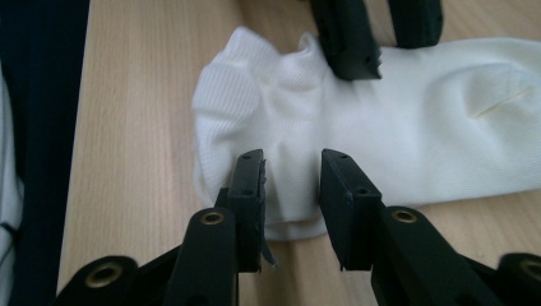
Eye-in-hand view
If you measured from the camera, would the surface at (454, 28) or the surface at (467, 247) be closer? the surface at (467, 247)
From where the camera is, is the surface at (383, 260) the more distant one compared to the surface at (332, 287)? nope
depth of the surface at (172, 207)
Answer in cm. about 11.3 cm
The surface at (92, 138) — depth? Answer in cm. about 12.4 cm
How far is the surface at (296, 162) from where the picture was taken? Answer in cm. about 9.8 cm
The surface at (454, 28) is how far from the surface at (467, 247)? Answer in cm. about 13.0 cm
